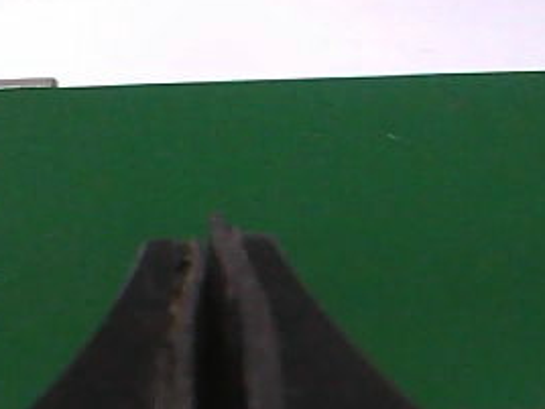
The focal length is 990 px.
So how far away from us is the spot at pixel 497,261 in this picture? Close to 0.346 metres.
What's the range from the camera to the spot at pixel 442,90? The spot at pixel 442,90 sits about 0.400 metres away.
From this vantage point, how far off is the spot at pixel 472,145? Close to 0.381 metres.
